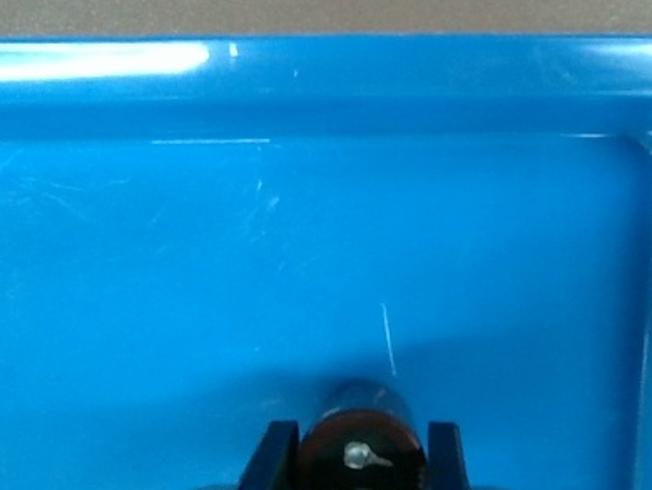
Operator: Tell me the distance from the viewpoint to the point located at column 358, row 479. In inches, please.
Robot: 5.6
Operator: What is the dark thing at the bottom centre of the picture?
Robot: It looks like a dark, round-ended object with a shiny spot on it, sitting between two black gripper fingers.
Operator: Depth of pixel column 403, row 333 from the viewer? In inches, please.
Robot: 7.4
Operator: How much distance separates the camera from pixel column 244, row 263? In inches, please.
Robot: 7.3
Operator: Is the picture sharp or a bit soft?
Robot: A bit soft and grainy.
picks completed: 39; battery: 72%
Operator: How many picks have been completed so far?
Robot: 39 picks have been completed so far.
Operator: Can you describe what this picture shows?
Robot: A scuffed bright blue tray seen from above, with a dark round-ended object between two black gripper fingers at the bottom edge and a strip of brownish-grey surface along the top.
